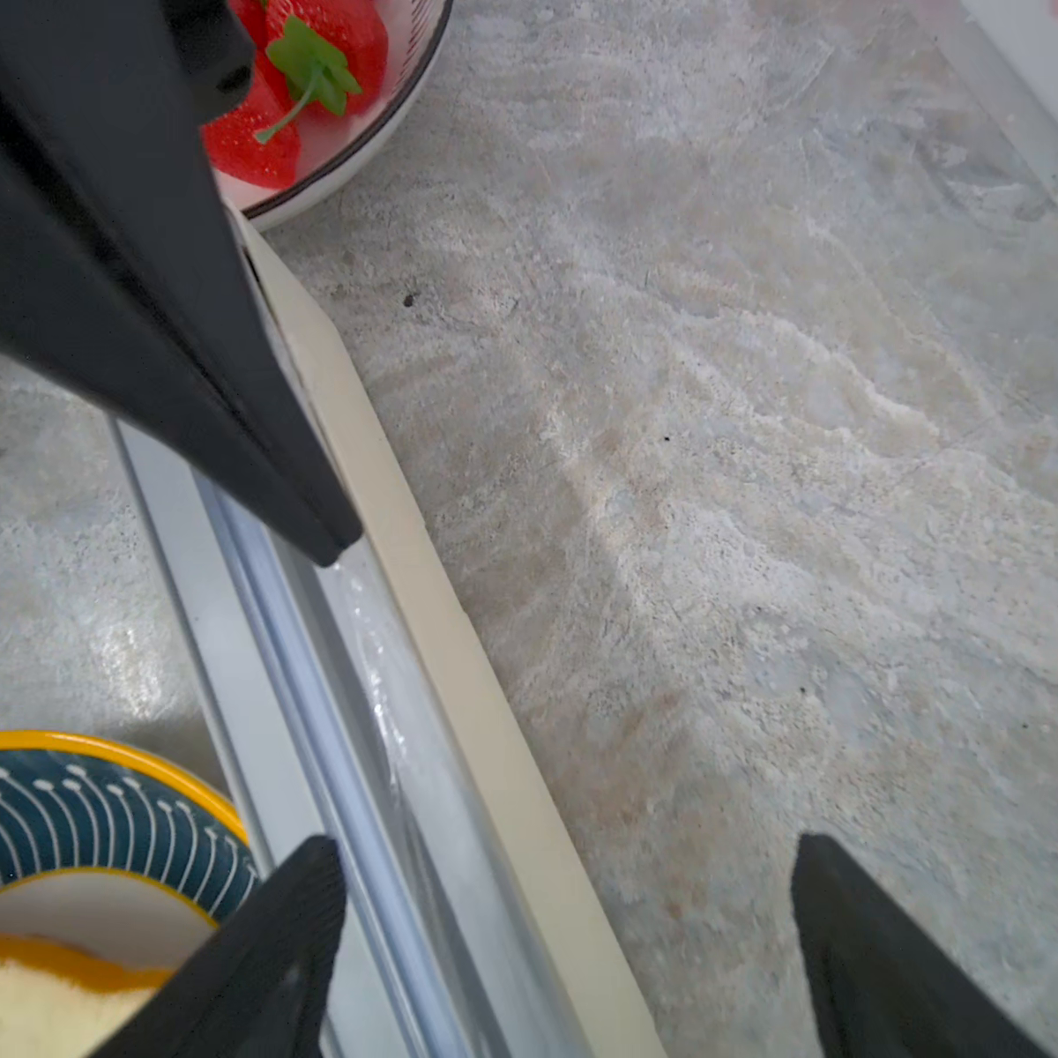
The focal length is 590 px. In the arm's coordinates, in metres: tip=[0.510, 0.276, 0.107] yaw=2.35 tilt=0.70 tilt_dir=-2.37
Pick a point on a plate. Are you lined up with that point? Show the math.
Plate: pixel (55, 835)
Going straight down, the gripper lands at: (582, 777)
Gap right in the image ≈ -0.154 m
Gap up in the image ≈ -0.015 m
Image right, in the arm's axes = (cos(yaw), sin(yaw)) = (cos(2.35), sin(2.35)) = (-0.703, 0.711)
Image up, in the arm's axes = (-sin(yaw), cos(yaw)) = (-0.711, -0.703)
Move = gap right × image right + gap up × image up = -0.154 × (-0.703, 0.711) + (-0.015) × (-0.711, -0.703) = (0.119, -0.099) m
Goal = tip + move = (0.510, 0.276) + (0.119, -0.099) = (0.629, 0.177) m
Distance to move = √(0.119² + (-0.099)²) = 0.155 m
Lined up (within 0.02 m)? 0.155 ≥ 0.02, so no
